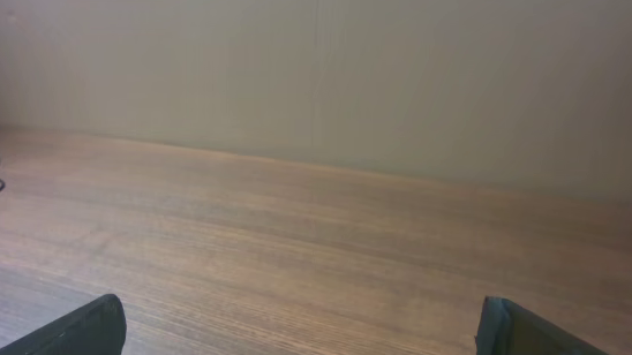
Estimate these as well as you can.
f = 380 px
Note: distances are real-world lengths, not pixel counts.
(1) Say how far pixel <272, 332> is from pixel <542, 143>.
Solution: 47.9cm
(2) What distance separates pixel <309, 76> from the camera?
Solution: 61.9cm
(3) At what distance from the camera does pixel <626, 303> appear?
Solution: 36.4cm
(4) What is the depth value of pixel <592, 111>?
Solution: 52.3cm
